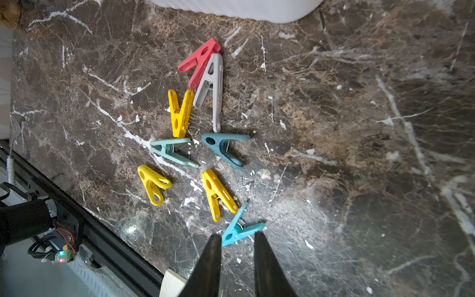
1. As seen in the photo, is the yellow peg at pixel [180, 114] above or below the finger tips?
above
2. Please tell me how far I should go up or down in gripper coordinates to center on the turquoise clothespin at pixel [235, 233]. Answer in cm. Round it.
7 down
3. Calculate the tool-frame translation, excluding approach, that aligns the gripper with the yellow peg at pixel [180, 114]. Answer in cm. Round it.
7 left / 3 up
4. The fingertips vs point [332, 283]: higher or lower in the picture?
higher
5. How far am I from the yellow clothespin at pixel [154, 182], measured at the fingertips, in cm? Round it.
16
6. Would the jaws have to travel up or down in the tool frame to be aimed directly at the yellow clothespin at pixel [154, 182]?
down
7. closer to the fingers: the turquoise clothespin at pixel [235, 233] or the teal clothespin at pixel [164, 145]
turquoise clothespin
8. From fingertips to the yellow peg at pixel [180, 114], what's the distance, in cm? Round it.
15
